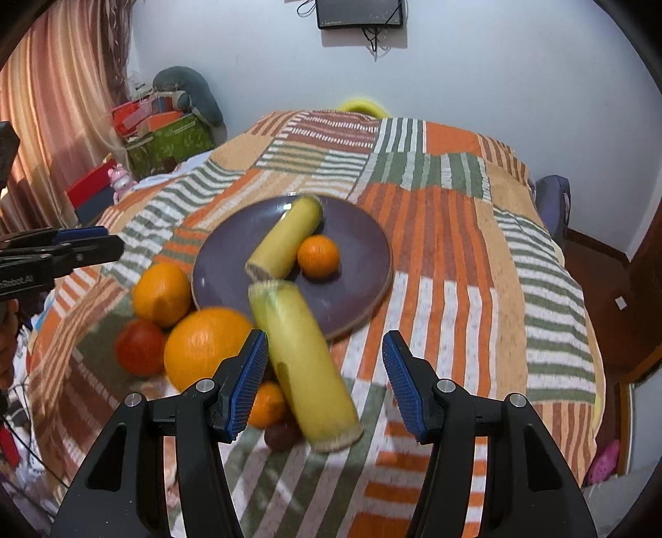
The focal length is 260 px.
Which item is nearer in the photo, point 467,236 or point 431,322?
point 431,322

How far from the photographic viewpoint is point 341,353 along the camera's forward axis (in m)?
0.188

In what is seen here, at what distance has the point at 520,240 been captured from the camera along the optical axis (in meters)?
0.256

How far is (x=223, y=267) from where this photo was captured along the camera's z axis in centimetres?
24.6

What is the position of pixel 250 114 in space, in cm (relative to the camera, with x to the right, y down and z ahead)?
(-44.2, -96.3, 128.5)

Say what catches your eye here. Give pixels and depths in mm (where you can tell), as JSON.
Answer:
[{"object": "small orange", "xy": [319, 255], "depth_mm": 219}, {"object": "grey plush", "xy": [182, 91], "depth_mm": 1073}, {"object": "dark purple plate", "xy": [355, 248], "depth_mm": 249}, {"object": "curtain", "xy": [62, 104]}]

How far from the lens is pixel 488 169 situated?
0.350 m

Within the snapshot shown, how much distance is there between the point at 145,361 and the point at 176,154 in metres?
1.495

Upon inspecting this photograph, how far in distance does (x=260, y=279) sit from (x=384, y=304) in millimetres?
109

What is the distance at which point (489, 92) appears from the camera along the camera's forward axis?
2.556 ft

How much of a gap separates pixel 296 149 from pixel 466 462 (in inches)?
20.19

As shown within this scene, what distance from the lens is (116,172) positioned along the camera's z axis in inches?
27.20

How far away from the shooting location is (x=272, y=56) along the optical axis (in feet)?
3.227

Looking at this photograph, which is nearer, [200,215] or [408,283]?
[408,283]

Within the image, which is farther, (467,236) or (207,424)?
(467,236)

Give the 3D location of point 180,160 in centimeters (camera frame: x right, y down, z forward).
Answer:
(-85.7, -67.8, 124.6)

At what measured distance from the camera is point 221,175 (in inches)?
16.53

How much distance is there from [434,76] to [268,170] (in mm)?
1044
